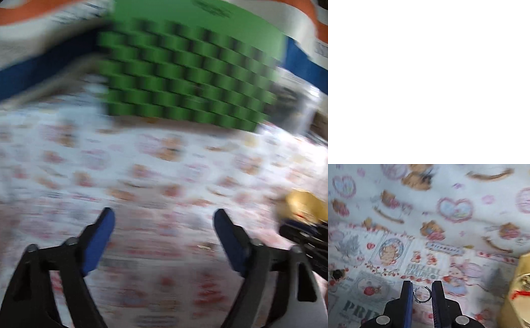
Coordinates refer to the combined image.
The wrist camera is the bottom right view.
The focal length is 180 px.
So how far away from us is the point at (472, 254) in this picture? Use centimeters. 19.4 centimeters
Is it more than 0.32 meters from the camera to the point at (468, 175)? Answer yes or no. no
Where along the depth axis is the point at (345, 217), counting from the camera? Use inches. 8.9 inches
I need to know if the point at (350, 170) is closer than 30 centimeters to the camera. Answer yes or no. yes
